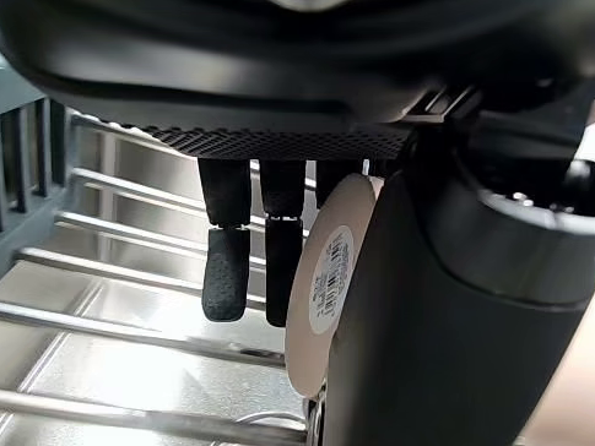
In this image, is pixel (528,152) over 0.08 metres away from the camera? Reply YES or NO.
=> NO
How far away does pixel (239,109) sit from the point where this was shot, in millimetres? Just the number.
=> 62
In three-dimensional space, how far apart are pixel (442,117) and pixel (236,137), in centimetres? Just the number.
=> 4.6
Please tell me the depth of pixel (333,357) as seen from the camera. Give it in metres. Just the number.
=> 0.088
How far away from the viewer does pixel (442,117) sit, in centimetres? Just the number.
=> 6.5
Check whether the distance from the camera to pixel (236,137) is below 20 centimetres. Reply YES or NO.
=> YES
